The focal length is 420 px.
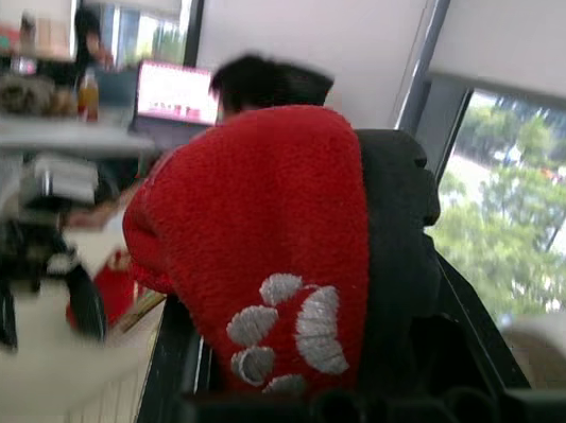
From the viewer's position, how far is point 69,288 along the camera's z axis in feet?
1.217

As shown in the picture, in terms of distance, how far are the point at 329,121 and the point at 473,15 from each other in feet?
3.423

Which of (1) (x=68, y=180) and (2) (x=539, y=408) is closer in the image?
(2) (x=539, y=408)

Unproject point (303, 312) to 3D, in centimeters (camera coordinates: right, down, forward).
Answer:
(0.3, 1.4, 5.9)

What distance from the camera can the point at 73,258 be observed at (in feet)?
1.232

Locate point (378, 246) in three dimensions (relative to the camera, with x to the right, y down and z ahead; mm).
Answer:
(14, 5, 62)

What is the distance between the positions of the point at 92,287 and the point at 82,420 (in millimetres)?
150

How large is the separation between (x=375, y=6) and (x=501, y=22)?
1.132 feet

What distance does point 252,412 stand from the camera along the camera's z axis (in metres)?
0.051

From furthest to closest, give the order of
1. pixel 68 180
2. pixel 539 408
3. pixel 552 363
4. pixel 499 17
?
1. pixel 499 17
2. pixel 68 180
3. pixel 552 363
4. pixel 539 408

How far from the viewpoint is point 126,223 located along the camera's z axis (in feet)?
0.254

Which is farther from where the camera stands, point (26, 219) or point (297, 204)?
point (26, 219)

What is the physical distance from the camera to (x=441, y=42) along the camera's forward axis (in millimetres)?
996

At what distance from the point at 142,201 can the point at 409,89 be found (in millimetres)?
1124

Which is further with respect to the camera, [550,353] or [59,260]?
[59,260]

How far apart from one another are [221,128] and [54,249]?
341mm

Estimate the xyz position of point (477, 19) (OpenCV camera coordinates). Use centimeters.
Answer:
(43.5, -43.0, 91.6)

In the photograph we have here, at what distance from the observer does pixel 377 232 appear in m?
0.063

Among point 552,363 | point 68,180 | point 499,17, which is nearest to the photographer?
point 552,363

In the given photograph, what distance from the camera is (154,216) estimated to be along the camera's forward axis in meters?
0.063

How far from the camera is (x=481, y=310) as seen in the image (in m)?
0.073

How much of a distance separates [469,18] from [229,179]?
3.483ft

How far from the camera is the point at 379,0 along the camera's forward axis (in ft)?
3.562
